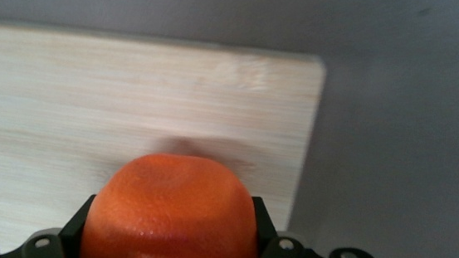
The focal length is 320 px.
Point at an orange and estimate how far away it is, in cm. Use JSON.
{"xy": [170, 226], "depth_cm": 11.1}
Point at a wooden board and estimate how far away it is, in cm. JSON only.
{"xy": [39, 111], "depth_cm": 16.8}
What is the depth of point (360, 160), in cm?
16.9
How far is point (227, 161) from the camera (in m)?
0.164
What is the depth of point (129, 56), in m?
0.150
